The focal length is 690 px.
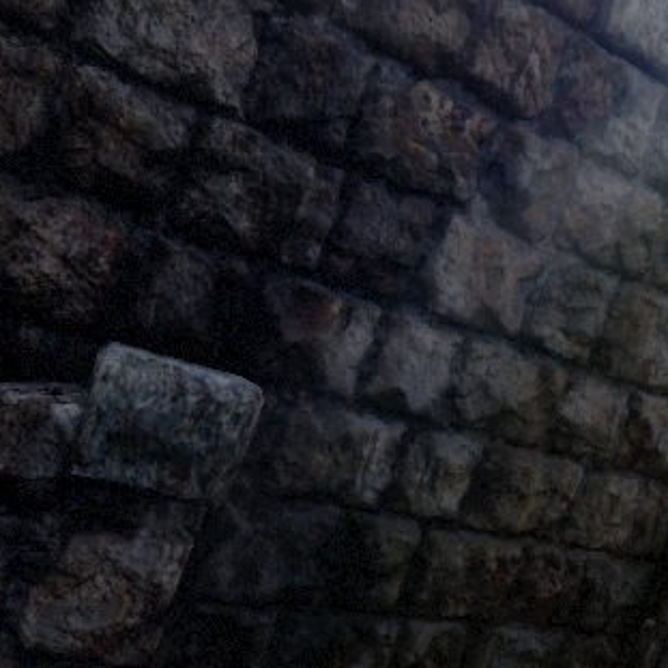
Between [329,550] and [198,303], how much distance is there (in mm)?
1142

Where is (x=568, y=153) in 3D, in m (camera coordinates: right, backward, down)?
(0.93, -2.85, -0.73)

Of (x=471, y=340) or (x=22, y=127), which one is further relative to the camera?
(x=471, y=340)

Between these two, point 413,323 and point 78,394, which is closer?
point 78,394

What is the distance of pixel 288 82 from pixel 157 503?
4.67 feet

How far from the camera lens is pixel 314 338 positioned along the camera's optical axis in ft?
8.21

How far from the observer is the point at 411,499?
2879 millimetres

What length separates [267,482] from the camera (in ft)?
8.27

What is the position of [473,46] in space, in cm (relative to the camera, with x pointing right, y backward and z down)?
(50, -257, -106)

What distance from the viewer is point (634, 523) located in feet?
11.5

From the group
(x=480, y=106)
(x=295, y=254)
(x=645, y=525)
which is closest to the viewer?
(x=295, y=254)

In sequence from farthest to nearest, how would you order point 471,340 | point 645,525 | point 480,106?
point 645,525 > point 471,340 > point 480,106

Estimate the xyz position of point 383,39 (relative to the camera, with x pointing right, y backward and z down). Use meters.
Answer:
(0.16, -2.41, -1.03)

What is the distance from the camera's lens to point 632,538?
352 cm

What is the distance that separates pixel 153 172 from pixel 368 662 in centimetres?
218

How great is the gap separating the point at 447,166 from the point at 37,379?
165cm

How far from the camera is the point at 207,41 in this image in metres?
2.15

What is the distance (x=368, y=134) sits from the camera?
245cm

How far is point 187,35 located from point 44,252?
2.69 ft

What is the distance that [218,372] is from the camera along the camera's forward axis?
2148mm

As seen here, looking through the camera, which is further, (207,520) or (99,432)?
(207,520)

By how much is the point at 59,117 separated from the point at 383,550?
2.04 m

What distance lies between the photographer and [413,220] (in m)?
2.62
